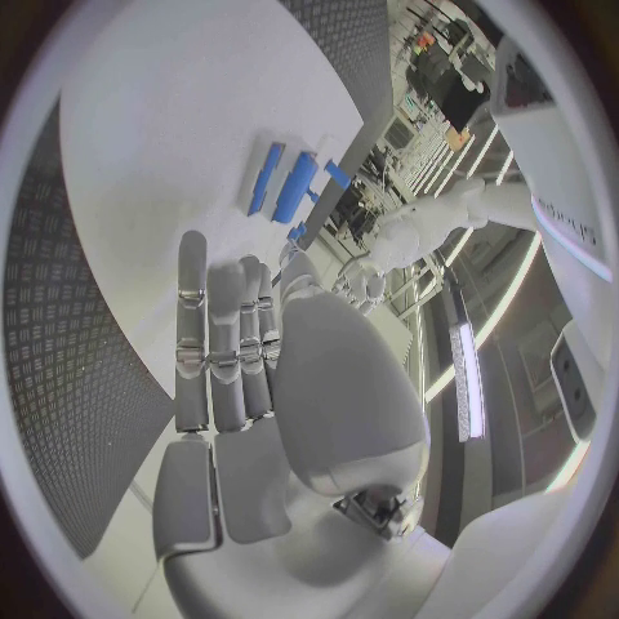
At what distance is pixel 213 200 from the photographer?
0.333 feet

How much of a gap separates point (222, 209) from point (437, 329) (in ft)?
8.44

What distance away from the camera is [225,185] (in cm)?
10.1

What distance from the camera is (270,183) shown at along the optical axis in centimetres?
13.0

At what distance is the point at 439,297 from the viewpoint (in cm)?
198.4

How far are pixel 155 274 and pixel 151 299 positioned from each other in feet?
0.07

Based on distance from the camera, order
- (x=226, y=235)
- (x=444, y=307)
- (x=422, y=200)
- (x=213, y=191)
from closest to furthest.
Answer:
(x=213, y=191) → (x=226, y=235) → (x=422, y=200) → (x=444, y=307)

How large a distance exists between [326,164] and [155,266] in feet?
0.82

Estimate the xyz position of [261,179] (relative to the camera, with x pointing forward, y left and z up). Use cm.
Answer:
(11.5, 3.2, 7.8)

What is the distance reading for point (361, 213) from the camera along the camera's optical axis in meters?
1.78

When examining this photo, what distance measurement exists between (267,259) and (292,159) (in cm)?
20.2

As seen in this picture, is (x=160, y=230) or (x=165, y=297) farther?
(x=165, y=297)

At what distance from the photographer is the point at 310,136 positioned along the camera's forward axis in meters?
0.14

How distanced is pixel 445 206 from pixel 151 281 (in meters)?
0.54

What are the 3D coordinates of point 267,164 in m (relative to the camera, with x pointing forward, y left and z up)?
(0.107, 0.026, 0.084)

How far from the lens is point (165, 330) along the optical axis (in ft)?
0.45

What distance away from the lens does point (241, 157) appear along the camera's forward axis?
3.80 inches

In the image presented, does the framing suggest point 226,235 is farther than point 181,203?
Yes

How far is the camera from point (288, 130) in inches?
4.46

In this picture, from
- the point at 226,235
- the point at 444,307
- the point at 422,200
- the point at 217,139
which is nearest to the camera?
the point at 217,139

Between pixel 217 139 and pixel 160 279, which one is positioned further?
pixel 160 279

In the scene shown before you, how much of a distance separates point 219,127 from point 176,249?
0.225 feet

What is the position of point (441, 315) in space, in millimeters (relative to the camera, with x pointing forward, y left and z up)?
(1888, -1854, -66)
